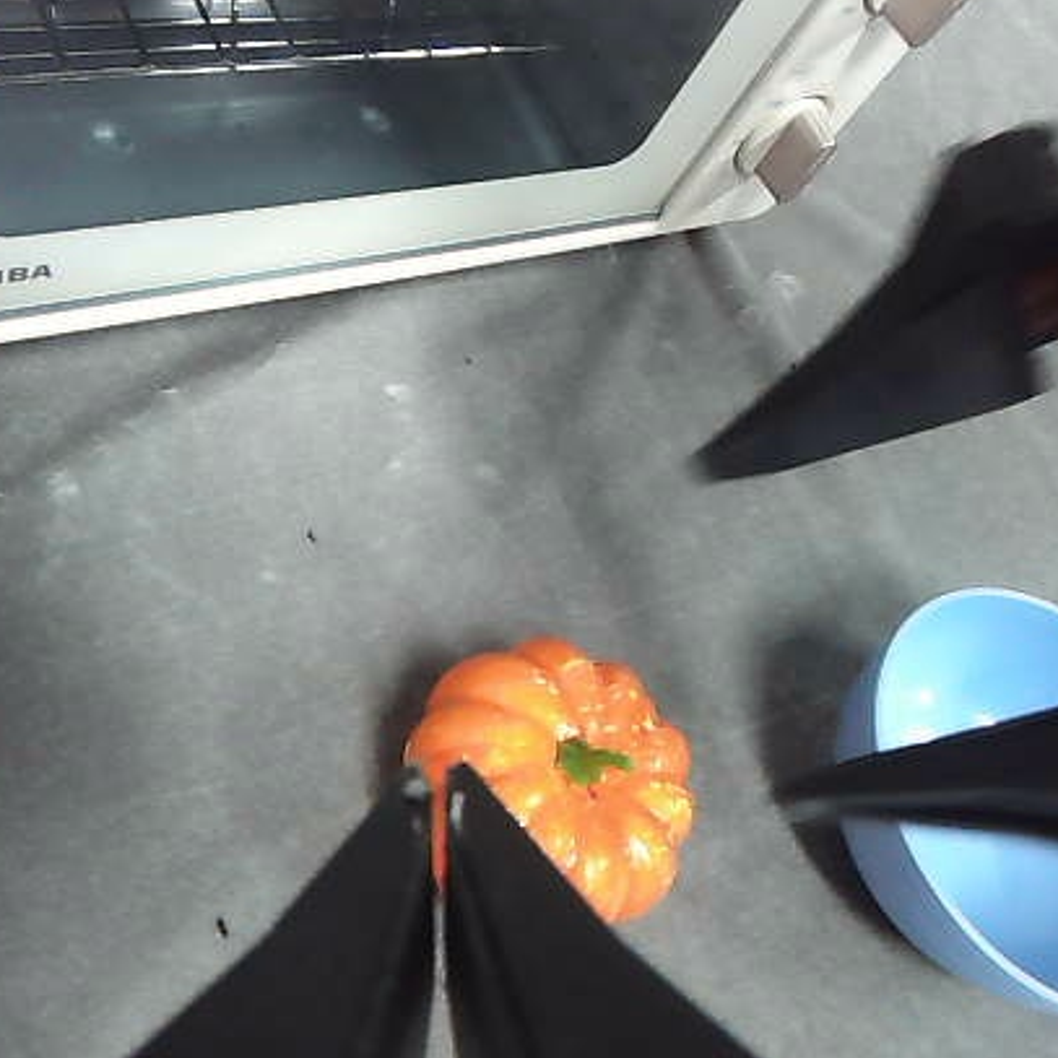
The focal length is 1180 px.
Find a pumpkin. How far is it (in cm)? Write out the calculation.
Pixel: (562, 731)
Opposite edges: (408, 739), (694, 805)
Size in the image = sqrt((694 - 408)**2 + (805 - 739)**2) = 294 px
Actual size ~ 8.4 cm
Depth = focal length * actual size / size in the image = 1180 * 8.4 / 294 = 33.7 cm
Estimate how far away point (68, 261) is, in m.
0.330
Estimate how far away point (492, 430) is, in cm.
42.9
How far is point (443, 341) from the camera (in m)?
0.439
